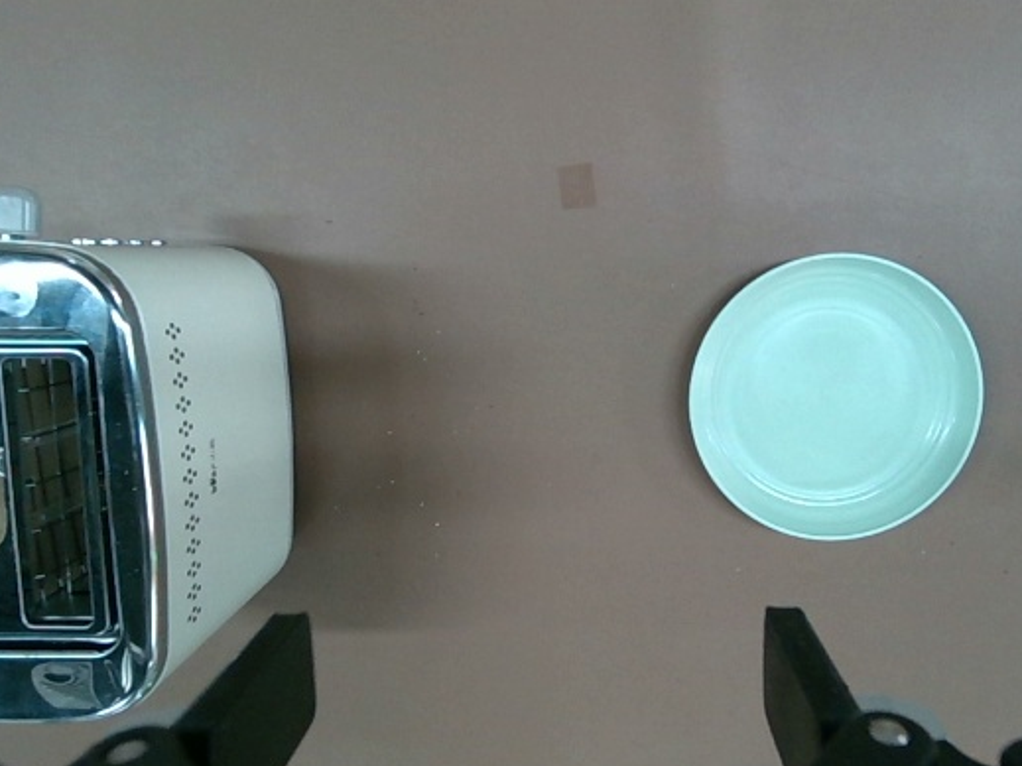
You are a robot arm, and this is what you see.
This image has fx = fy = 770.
[INFO] the plate at pixel (835, 379) measured width: 19.9 centimeters
[INFO] the plate at pixel (835, 379) ↔ the toaster at pixel (123, 400) distance: 43.2 centimeters
